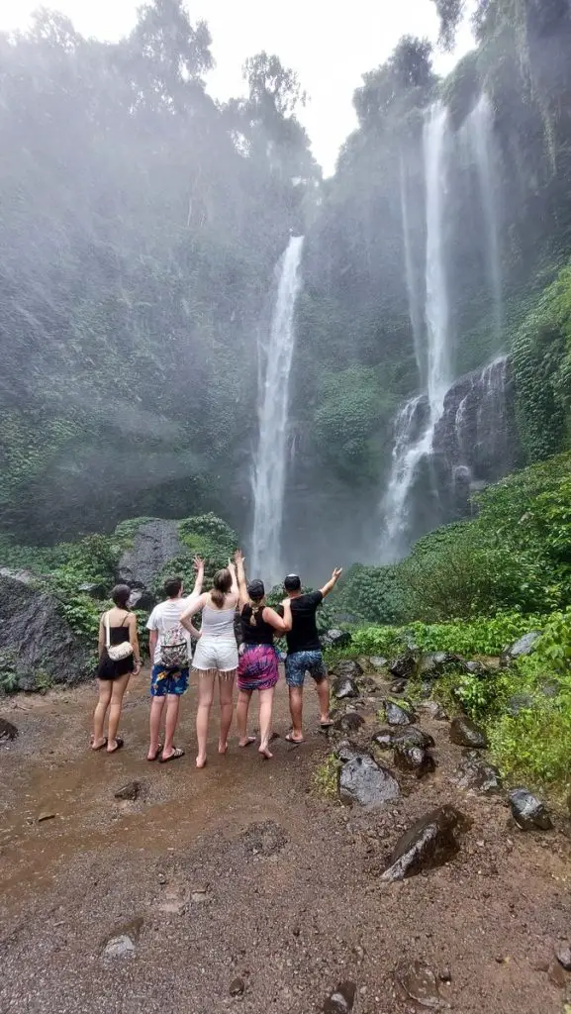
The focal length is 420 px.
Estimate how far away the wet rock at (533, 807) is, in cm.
289.8
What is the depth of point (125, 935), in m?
2.330
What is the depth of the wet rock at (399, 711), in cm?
480.1
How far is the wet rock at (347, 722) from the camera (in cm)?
486.3
